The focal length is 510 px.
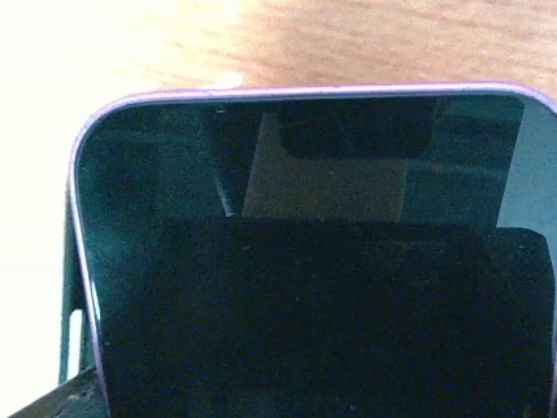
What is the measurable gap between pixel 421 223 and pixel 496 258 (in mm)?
12

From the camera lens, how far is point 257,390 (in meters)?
0.077

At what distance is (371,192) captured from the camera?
6.9 cm

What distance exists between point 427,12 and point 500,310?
0.203ft

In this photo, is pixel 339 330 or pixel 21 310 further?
pixel 21 310

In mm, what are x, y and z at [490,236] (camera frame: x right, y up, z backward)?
(30, -4, -69)

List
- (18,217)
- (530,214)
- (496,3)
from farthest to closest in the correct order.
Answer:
1. (18,217)
2. (496,3)
3. (530,214)

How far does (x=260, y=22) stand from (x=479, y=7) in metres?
0.045

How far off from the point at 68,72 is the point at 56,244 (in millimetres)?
40

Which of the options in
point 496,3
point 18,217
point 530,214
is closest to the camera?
point 530,214

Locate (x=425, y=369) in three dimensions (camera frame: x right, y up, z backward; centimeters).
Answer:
(2.2, -2.4, -7.4)

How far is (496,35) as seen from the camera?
0.099m

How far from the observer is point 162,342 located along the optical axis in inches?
3.02

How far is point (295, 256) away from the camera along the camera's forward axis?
2.85 inches

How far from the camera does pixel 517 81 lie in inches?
3.96

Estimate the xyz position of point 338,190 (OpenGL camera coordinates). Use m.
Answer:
(0.008, 0.003, -0.069)

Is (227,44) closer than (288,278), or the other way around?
(288,278)

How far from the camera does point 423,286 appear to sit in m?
0.071

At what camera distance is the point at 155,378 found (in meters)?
0.078

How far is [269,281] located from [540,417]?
4.7 centimetres

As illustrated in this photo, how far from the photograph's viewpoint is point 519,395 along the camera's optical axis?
0.074m
